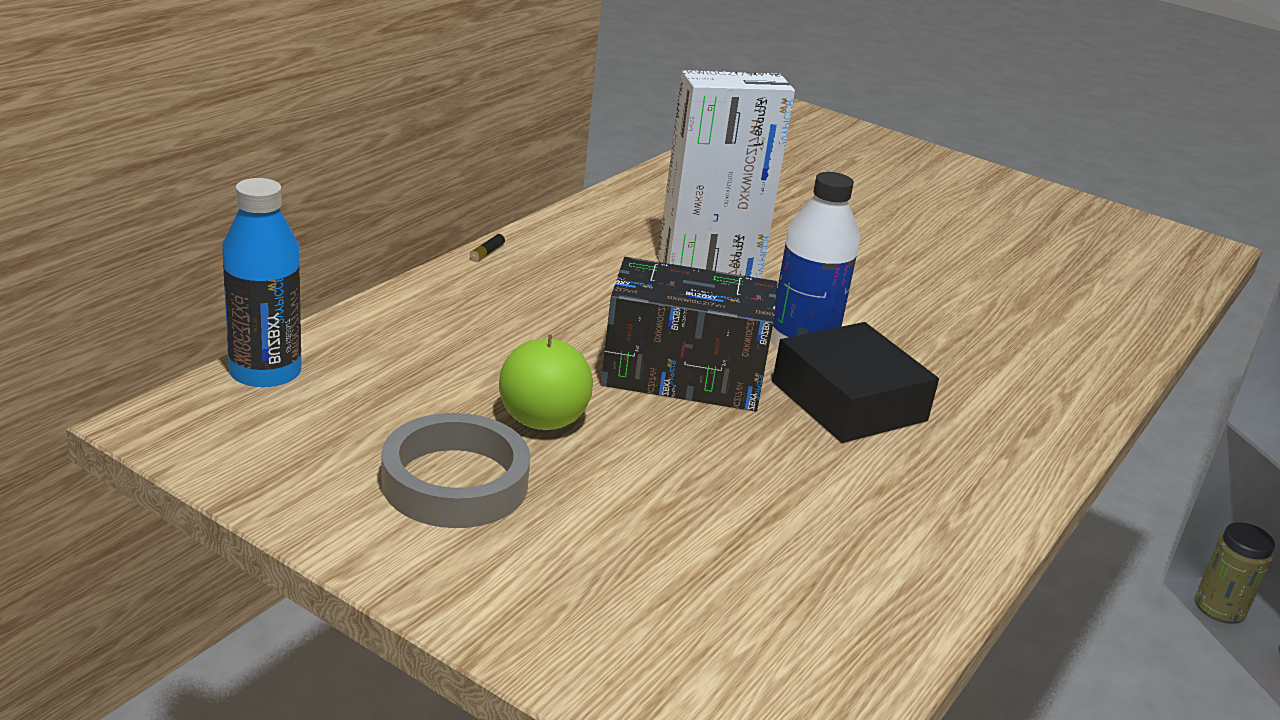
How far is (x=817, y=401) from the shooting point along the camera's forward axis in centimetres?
101.9

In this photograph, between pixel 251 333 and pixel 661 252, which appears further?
pixel 661 252

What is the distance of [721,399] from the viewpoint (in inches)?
40.39

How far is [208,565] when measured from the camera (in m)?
1.549

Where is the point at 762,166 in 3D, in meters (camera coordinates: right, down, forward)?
(0.106, -0.167, 1.162)

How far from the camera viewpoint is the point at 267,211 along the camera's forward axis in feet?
3.035

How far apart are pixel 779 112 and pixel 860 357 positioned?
0.237 m

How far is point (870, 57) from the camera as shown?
3935 millimetres

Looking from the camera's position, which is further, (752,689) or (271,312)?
(271,312)

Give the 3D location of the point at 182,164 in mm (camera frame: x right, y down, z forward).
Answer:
(-442, -189, 1298)

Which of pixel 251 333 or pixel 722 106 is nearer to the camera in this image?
pixel 251 333

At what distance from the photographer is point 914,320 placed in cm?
118.7

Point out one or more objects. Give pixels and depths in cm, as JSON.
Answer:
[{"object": "box", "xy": [689, 333], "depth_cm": 100.1}]

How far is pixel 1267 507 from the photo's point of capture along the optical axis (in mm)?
1897

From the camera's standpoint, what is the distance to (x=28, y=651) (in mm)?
1367

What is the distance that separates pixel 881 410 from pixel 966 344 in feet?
0.623

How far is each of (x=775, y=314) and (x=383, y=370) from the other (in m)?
0.324

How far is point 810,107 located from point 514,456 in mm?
877
